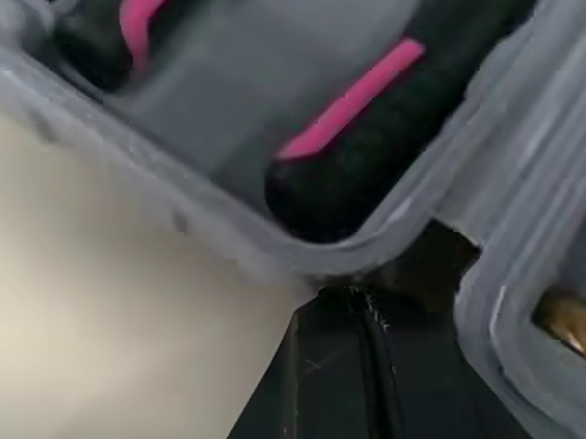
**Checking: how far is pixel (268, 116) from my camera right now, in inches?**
4.1 in

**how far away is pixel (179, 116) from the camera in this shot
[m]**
0.102 m

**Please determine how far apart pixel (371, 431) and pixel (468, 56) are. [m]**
0.064 m

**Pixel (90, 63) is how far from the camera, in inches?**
4.0 in

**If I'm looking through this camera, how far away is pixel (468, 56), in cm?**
10.3 cm

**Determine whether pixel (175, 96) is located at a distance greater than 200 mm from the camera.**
no

